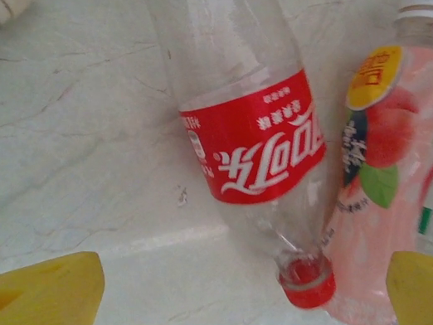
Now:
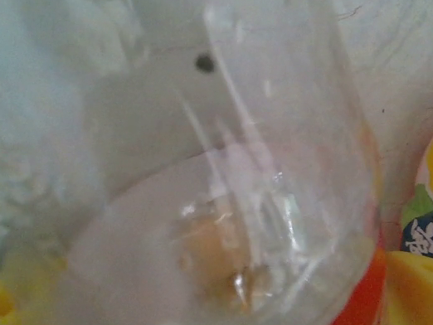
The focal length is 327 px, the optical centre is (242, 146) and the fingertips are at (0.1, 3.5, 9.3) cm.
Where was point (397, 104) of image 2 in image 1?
[327, 66]
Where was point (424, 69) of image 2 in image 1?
[339, 47]
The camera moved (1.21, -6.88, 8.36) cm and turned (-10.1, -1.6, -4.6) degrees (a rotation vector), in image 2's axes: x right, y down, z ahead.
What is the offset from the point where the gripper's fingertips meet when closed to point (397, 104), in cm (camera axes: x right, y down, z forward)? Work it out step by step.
In image 1: (327, 66)
Lens distortion: small
Corrected for the turn = (327, 66) rotated by (10.1, 1.6, 4.6) degrees = (351, 9)
Parallax in y = 9 − 104 = -95 px
Pixels from centre = 9 − 146 = -137 px
Depth = (focal length × move down − pixels from centre × move ahead) ÷ parallax = (327 × (-6.88) − (-137) × 8.36) ÷ (-95) = (-2249.76 − (-1145.32)) ÷ (-95) = -1104.44 ÷ (-95) = 11.6 cm
Right of the camera = (x − centre x) × depth ÷ focal length = (397 − 242) × 11.6 ÷ 327 = 5.5 cm
Down from the camera = (y − centre y) × depth ÷ focal length = (104 − 146) × 11.6 ÷ 327 = -1.5 cm
From the fingertips = (right, down, depth) − fingertips = (5.5, -1.5, 11.6) − (0.1, 3.5, 9.3) = (5.4, -5.0, 2.3) cm
Between the fingers? no
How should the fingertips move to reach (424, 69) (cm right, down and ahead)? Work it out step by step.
In image 1: (339, 47)
Lens distortion: small
Corrected for the turn = (339, 47) rotated by (10.1, 1.6, 4.6) degrees = (367, -12)
Parallax in y = -12 − 69 = -81 px
Pixels from centre = -12 − 146 = -158 px
Depth = (focal length × move down − pixels from centre × move ahead) ÷ parallax = (327 × (-6.88) − (-158) × 8.36) ÷ (-81) = (-2249.76 − (-1320.88)) ÷ (-81) = -928.88 ÷ (-81) = 11.5 cm
Right of the camera = (x − centre x) × depth ÷ focal length = (424 − 242) × 11.5 ÷ 327 = 6.4 cm
Down from the camera = (y − centre y) × depth ÷ focal length = (69 − 146) × 11.5 ÷ 327 = -2.7 cm
From the fingertips = (right, down, depth) − fingertips = (6.4, -2.7, 11.5) − (0.1, 3.5, 9.3) = (6.3, -6.2, 2.2) cm
Between the fingers? no
